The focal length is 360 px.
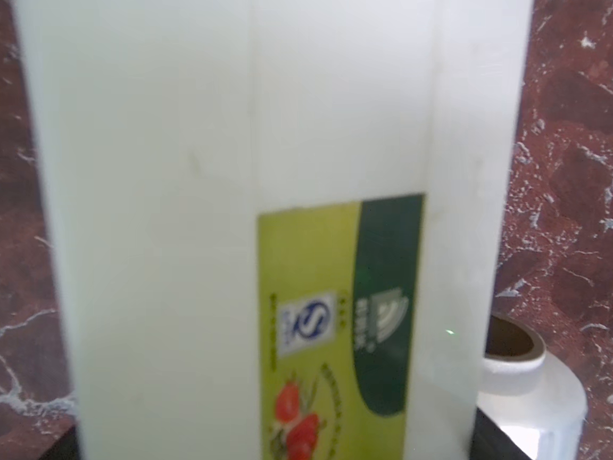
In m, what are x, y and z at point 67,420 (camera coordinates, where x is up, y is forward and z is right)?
(-0.077, 0.152, -0.105)

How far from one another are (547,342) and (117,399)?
223mm

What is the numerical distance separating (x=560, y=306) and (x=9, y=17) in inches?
10.72

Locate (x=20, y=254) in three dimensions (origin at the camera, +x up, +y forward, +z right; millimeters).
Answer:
(-9, 131, -112)

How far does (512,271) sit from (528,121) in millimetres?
68

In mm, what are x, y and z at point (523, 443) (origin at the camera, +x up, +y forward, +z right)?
(-64, 124, 69)

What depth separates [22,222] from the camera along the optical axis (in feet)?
0.422

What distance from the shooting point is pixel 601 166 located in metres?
0.186

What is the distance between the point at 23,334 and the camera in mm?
139

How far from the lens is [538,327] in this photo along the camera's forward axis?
20.2 centimetres

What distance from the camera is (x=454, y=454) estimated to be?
7.4cm

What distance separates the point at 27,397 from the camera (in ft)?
0.479

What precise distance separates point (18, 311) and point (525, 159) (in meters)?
0.229

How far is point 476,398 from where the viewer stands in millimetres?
73

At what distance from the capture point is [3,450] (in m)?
0.149

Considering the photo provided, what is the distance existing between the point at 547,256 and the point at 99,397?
20.7 centimetres

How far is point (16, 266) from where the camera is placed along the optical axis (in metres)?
0.132
